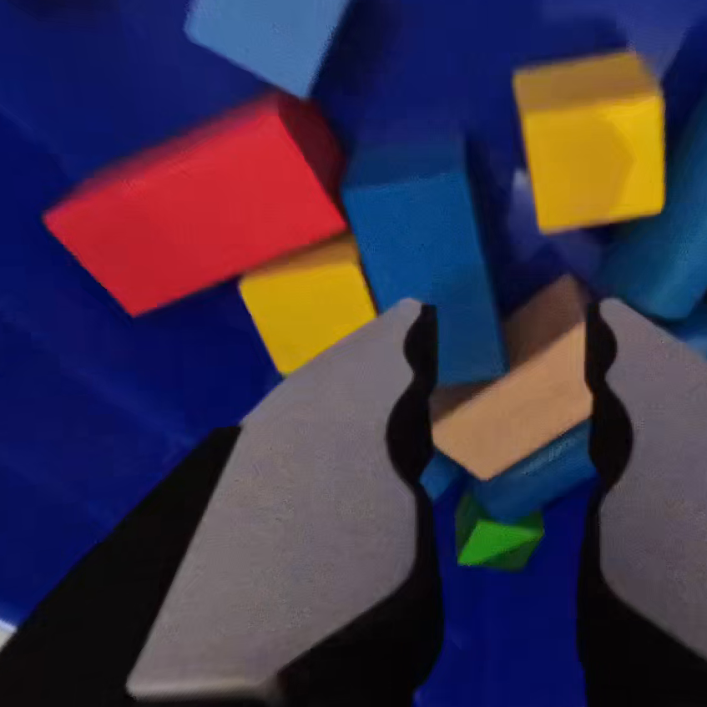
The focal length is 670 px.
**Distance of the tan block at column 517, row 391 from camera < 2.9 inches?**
No

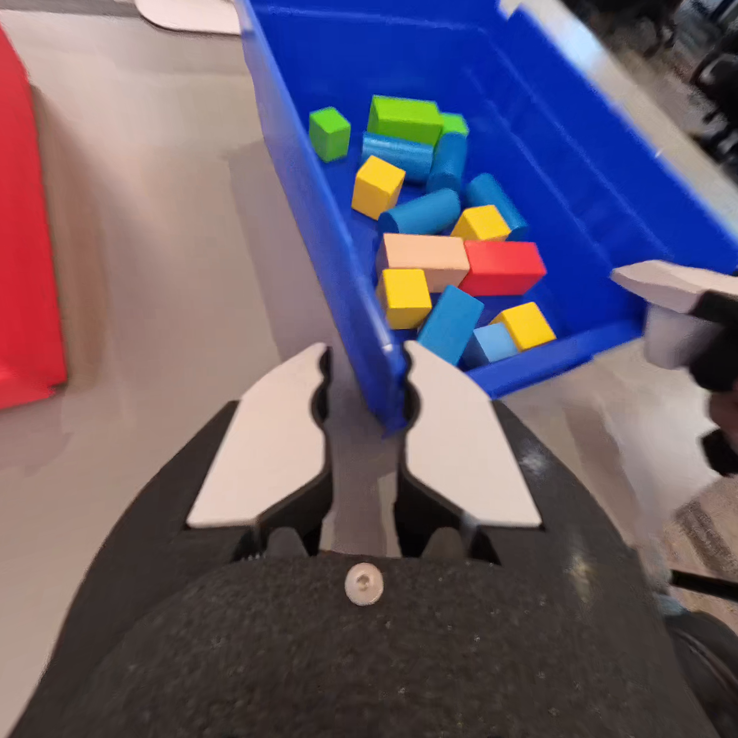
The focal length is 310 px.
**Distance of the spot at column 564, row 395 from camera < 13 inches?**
Yes

